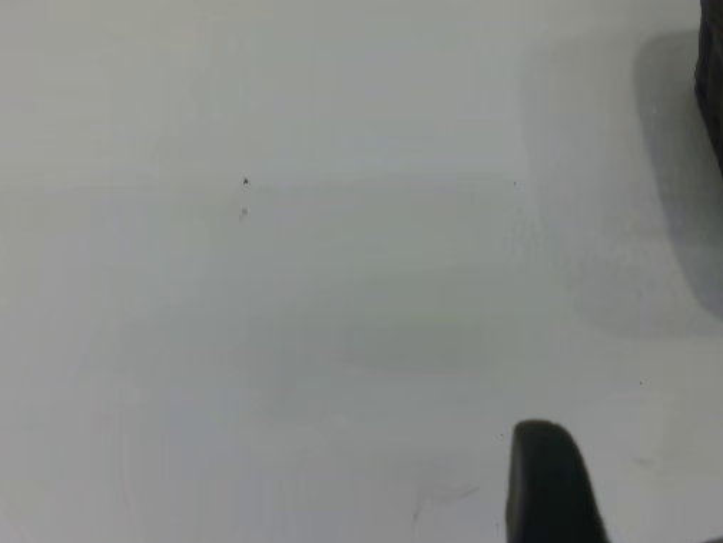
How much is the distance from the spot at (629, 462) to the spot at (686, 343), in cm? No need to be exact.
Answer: 7 cm
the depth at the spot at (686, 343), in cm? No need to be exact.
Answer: 44 cm
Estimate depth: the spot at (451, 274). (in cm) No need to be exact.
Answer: 47 cm
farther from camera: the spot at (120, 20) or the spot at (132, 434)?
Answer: the spot at (120, 20)
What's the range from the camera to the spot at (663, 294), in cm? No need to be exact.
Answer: 46 cm
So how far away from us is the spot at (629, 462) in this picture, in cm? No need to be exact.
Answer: 42 cm
